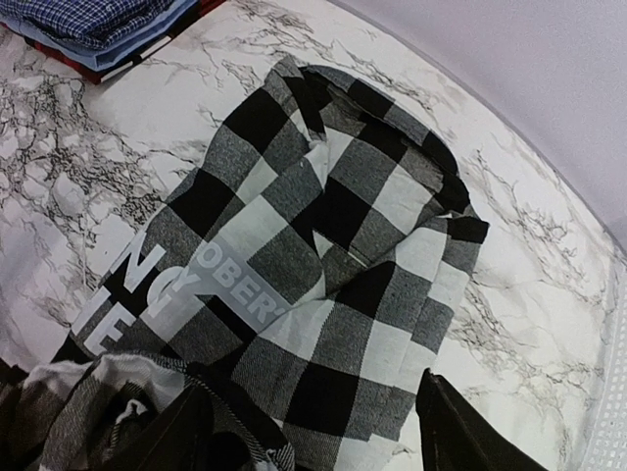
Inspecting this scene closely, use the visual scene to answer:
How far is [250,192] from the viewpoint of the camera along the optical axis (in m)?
0.221

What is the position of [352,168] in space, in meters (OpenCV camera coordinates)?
(0.034, -0.047, 0.243)

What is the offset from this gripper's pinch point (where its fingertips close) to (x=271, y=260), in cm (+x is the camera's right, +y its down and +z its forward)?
(-2.1, -3.6, 10.3)

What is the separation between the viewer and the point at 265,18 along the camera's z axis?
296 millimetres

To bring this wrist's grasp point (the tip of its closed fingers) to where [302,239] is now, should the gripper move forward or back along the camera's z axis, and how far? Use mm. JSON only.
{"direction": "forward", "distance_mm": 102}

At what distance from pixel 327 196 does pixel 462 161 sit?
0.151 m

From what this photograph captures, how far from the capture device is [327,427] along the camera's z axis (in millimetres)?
180

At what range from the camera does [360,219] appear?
0.239 meters

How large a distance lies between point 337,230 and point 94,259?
0.171 metres

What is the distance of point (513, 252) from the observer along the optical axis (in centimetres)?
27.5

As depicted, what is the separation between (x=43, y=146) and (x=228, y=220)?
17.8cm

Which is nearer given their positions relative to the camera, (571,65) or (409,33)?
(571,65)

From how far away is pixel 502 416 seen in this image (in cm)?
22.7

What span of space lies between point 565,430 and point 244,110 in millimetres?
424

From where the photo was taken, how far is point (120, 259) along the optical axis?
0.633 ft

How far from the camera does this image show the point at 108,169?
220 millimetres

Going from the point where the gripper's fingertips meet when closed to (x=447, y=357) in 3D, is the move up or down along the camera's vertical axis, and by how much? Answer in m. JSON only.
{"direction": "down", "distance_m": 0.044}

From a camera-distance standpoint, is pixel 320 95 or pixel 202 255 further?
pixel 320 95

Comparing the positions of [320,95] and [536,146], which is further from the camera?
[536,146]

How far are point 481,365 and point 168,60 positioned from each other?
1.230 ft

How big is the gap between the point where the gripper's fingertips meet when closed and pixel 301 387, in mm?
95

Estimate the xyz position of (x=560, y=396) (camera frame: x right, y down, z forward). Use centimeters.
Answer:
(25.7, 16.4, 24.3)

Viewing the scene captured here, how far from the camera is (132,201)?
218mm

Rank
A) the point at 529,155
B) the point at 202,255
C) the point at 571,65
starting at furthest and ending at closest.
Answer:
1. the point at 529,155
2. the point at 571,65
3. the point at 202,255

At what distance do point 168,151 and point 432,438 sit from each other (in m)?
0.240

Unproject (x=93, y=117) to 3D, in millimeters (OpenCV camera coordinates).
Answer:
(-174, -95, 229)

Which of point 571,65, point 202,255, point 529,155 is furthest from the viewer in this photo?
point 529,155
